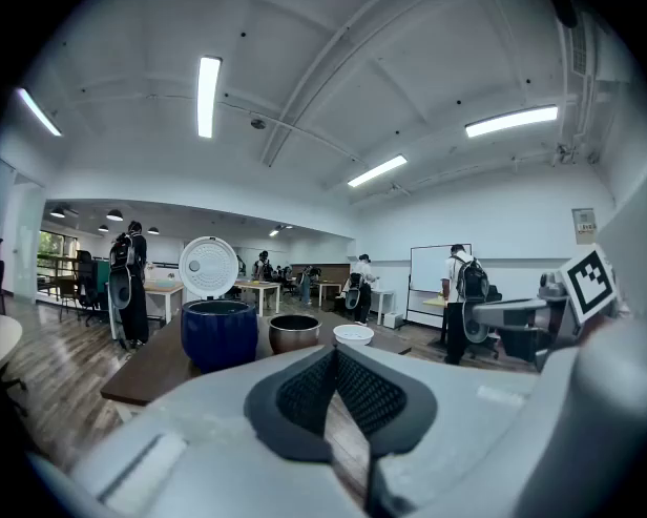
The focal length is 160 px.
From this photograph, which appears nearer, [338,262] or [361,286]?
[361,286]

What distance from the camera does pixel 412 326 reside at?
2.915 metres

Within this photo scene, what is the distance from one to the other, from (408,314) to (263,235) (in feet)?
16.673

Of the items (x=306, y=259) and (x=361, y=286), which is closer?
(x=361, y=286)

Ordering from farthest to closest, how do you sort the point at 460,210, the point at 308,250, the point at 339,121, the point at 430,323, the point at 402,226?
the point at 308,250, the point at 402,226, the point at 430,323, the point at 460,210, the point at 339,121

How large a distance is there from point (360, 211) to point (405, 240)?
1.714 m

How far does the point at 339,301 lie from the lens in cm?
389.1

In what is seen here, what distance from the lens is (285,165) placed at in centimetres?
324.3

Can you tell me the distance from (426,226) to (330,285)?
3133 millimetres

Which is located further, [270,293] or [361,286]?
[270,293]

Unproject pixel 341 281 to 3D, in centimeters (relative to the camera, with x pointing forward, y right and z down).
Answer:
(489.5, 57.6, 69.5)

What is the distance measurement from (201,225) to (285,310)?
3.942m

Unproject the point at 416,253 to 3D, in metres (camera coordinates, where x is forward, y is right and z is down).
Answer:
(2.926, 1.892, -0.120)

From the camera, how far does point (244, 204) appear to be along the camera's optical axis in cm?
293.1

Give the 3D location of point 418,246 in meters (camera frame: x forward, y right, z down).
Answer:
(2.986, 1.984, -0.279)

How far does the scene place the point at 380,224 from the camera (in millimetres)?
3841

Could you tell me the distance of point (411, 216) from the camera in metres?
3.166

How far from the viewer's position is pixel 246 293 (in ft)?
14.352

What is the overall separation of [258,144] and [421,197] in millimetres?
3522

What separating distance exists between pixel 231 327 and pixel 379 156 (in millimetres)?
3257

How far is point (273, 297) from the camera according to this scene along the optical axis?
164.72 inches

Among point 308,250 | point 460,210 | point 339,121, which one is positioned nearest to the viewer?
point 339,121

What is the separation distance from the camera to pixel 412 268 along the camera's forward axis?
2981 millimetres
